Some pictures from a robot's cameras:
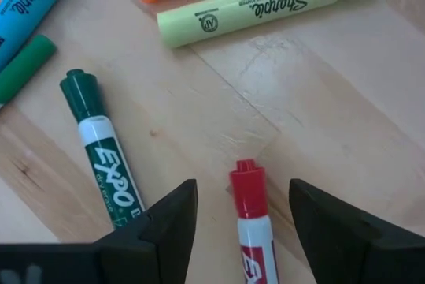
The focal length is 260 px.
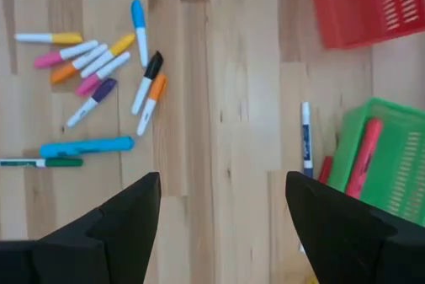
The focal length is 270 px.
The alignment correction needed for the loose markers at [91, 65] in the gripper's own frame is 149 mm to the left and 14 mm up.
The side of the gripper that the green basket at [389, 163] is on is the right.
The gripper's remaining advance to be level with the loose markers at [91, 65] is 270 mm.
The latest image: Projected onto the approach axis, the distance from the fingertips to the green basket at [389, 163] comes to 246 mm.
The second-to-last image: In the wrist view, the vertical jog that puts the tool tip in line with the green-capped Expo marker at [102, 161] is 2 mm up.
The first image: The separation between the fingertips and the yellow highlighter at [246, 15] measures 83 mm.
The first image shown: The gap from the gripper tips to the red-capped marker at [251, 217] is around 22 mm.
